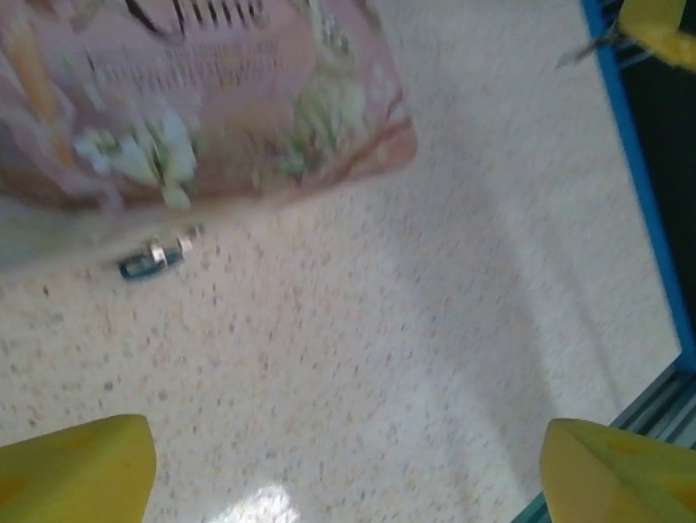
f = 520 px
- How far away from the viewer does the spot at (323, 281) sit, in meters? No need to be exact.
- Roughly 0.30 m
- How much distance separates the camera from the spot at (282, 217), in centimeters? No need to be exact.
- Roughly 29 cm
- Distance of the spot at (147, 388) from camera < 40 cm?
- Yes
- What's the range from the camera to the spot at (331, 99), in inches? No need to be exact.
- Roughly 8 in
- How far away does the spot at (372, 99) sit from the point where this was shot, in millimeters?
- Roughly 226 mm
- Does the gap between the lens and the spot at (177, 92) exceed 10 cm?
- Yes
